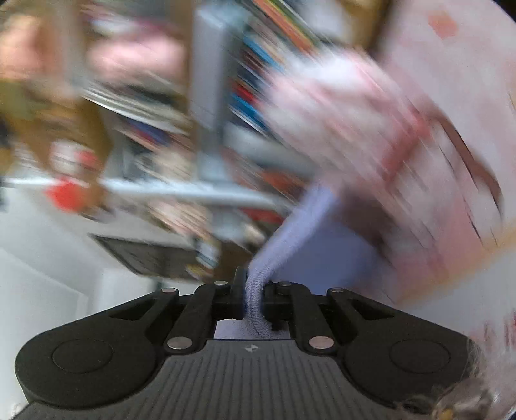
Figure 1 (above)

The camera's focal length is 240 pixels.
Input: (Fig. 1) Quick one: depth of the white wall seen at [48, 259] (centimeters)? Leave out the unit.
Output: 175.6
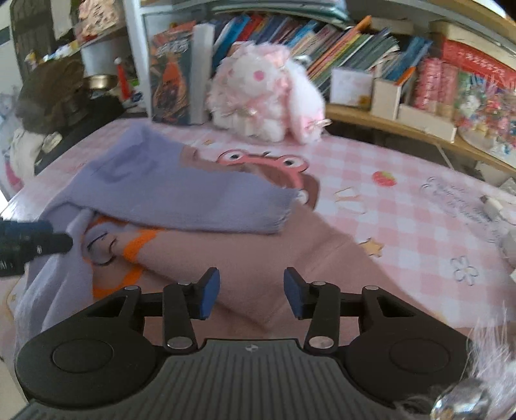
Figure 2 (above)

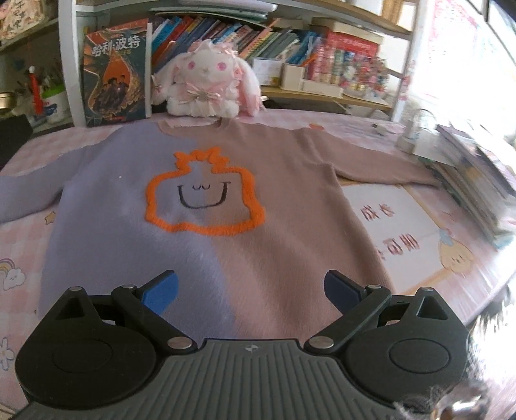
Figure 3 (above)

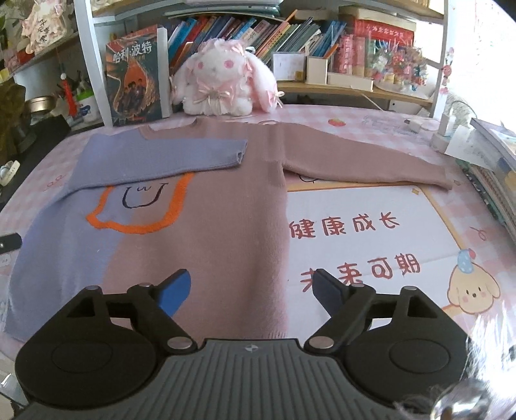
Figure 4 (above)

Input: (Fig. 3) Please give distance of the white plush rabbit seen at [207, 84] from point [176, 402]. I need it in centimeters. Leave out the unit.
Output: 50.5
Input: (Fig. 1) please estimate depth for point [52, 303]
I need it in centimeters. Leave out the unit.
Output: 189.8
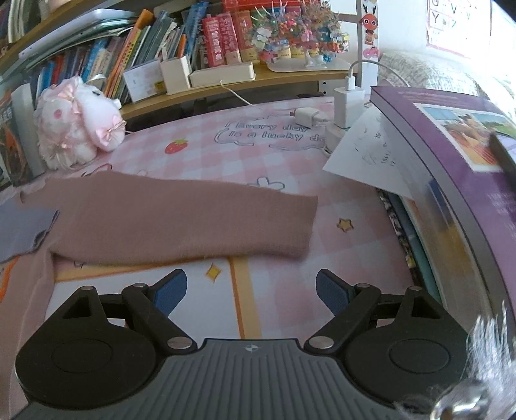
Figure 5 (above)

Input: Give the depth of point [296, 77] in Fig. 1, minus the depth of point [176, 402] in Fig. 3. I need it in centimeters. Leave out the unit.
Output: 27.9
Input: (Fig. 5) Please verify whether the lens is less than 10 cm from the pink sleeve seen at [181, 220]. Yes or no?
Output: No.
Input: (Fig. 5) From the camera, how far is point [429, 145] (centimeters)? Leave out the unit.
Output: 10.3
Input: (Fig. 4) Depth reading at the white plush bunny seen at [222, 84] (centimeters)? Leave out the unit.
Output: 43.8
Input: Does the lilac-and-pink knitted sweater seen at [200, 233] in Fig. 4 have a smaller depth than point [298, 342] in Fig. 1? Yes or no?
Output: No.
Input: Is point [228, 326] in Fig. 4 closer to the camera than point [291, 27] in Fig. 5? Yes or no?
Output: Yes.
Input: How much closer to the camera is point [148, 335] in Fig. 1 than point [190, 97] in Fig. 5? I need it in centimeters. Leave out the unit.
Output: 35.8
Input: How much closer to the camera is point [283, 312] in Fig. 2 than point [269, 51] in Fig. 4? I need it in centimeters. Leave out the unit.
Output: 35.7
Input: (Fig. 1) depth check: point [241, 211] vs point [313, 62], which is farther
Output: point [241, 211]
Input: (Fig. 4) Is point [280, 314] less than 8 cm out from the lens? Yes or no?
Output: No.
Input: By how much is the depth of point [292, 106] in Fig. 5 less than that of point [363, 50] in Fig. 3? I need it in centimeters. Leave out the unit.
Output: 17.5
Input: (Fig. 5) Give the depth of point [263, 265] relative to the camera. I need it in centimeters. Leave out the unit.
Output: 19.6
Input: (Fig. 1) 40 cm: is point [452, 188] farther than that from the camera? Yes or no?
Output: No.
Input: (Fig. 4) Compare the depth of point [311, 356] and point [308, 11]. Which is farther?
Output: point [308, 11]
